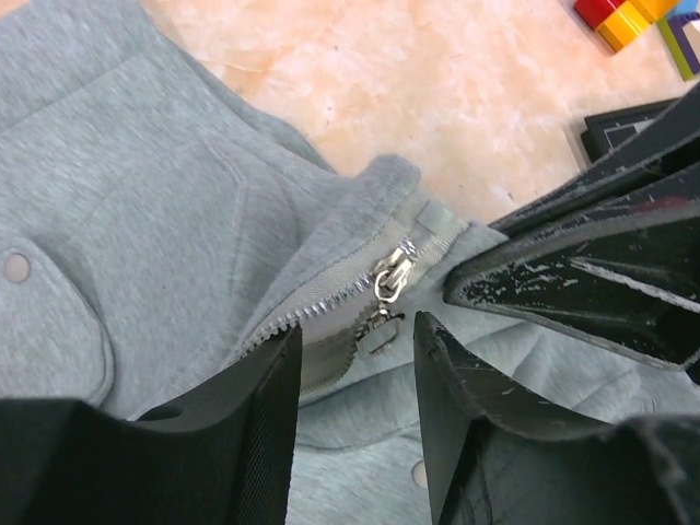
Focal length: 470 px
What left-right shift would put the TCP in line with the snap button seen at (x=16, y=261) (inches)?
left: 7.1
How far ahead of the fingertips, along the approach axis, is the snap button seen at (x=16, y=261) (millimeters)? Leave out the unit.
77
